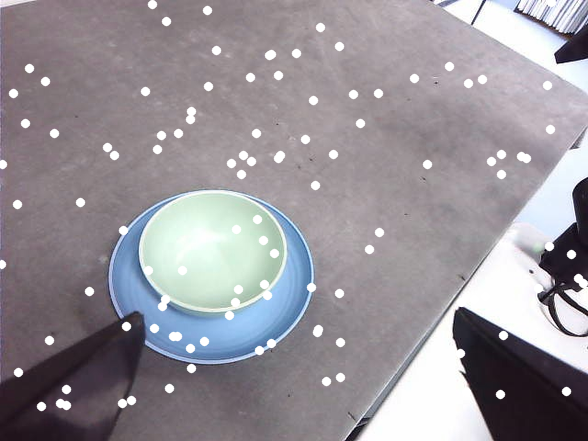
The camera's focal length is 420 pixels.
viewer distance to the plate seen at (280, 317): 16 inches
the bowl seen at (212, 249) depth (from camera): 18 inches
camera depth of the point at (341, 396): 16 inches
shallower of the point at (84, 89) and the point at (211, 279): The point at (211, 279)
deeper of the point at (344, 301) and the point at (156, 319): The point at (344, 301)
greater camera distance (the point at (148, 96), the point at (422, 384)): The point at (148, 96)
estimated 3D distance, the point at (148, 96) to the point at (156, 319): 13 inches
